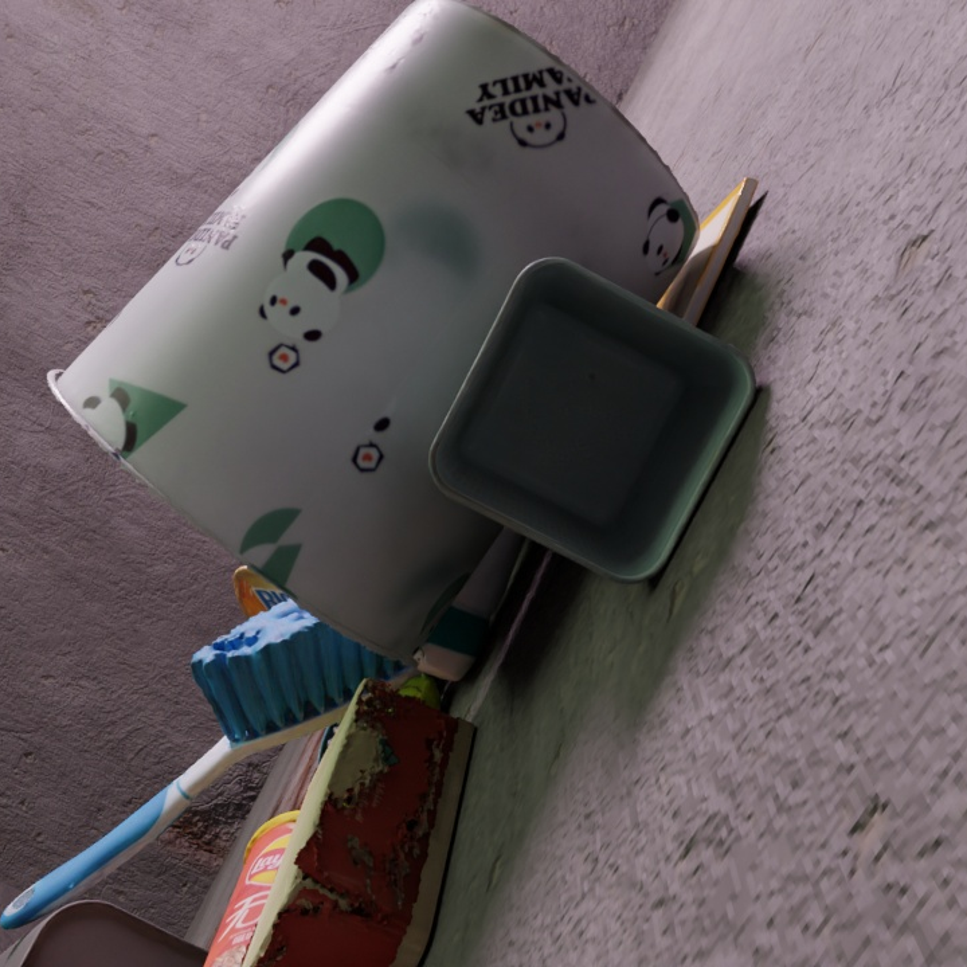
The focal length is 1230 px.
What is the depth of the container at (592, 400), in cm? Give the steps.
Edges: (475, 359), (712, 480)
Actual size ~ 10.2 cm
Size in pixels = sqrt((712 - 475)**2 + (480 - 359)**2) = 266 px
Depth = focal length * actual size / size in pixels = 1230 * 10.2 / 266 = 47.2 cm
